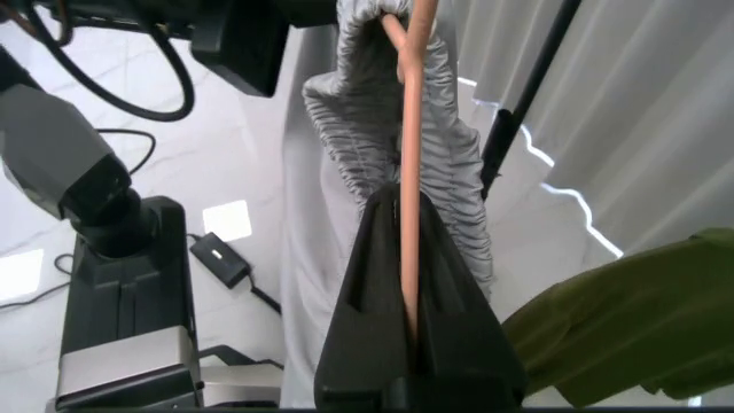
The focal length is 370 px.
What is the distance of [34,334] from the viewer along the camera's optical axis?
1.074 m

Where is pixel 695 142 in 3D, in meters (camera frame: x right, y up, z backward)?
(0.859, 0.163, -0.942)

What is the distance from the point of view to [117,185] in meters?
0.435

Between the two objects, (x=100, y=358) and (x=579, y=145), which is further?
(x=579, y=145)

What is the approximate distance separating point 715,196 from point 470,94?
3.557 ft

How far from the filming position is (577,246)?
134.2cm

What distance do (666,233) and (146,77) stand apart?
2129 mm

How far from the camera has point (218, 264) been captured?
1216 millimetres

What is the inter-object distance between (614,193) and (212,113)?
5.286ft

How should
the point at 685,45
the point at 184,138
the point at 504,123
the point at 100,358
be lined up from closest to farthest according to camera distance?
the point at 100,358 < the point at 504,123 < the point at 685,45 < the point at 184,138

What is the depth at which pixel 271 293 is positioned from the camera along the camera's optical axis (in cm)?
120.1

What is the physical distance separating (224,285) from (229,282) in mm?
31

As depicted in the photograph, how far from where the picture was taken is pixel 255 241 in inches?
51.17

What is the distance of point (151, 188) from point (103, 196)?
3.638ft

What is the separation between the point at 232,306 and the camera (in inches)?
46.00

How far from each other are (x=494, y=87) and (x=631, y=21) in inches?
25.38

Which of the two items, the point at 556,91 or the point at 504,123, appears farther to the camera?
the point at 556,91

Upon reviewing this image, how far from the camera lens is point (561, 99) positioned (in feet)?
4.380

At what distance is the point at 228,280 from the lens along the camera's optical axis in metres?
1.185

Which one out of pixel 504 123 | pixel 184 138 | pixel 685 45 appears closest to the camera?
pixel 504 123

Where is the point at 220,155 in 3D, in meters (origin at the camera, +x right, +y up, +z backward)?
(-0.587, 0.207, -1.506)

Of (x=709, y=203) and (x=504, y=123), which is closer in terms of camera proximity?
(x=504, y=123)

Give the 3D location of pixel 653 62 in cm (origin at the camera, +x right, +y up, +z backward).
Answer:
(78.1, 38.8, -98.3)
